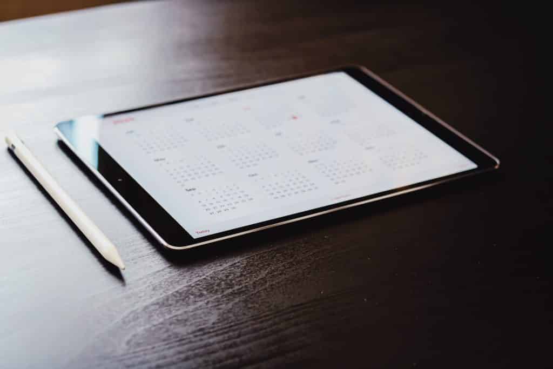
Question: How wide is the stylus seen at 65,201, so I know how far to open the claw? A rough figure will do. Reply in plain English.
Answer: Edge to edge, the stylus seen at 65,201 spans 9 millimetres.

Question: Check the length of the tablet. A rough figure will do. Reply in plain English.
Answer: The estimated length of the tablet is 290 millimetres.

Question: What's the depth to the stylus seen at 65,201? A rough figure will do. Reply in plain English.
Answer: The camera is separated from the stylus seen at 65,201 by 755 millimetres.

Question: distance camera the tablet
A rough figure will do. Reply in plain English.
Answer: Measured from the camera, the tablet is 829 millimetres away.

